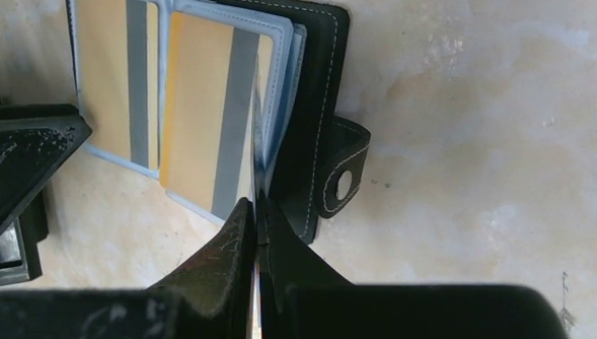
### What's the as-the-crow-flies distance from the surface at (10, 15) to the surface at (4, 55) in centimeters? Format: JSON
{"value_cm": 3.1}

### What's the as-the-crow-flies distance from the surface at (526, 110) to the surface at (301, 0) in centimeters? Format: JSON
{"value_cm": 8.8}

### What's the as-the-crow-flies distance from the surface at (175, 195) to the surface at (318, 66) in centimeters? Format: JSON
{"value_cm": 10.1}

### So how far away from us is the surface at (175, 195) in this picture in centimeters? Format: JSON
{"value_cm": 21.6}

